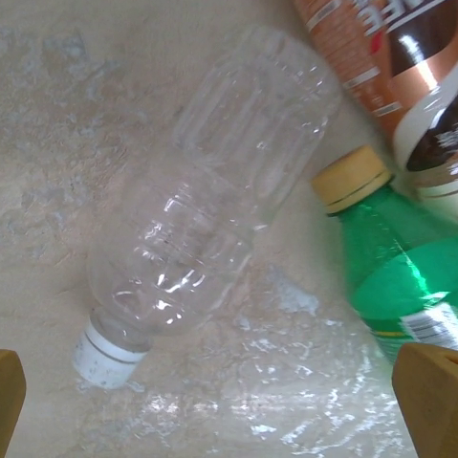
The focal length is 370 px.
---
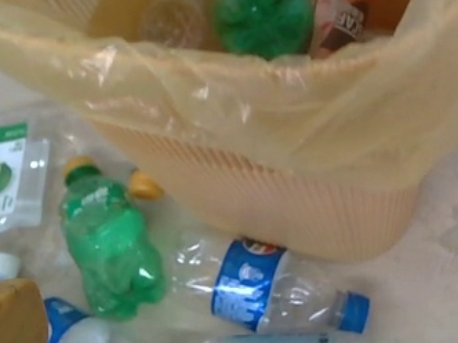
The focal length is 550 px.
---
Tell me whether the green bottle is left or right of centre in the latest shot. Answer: Left.
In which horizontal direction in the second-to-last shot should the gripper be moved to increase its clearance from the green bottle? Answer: Left.
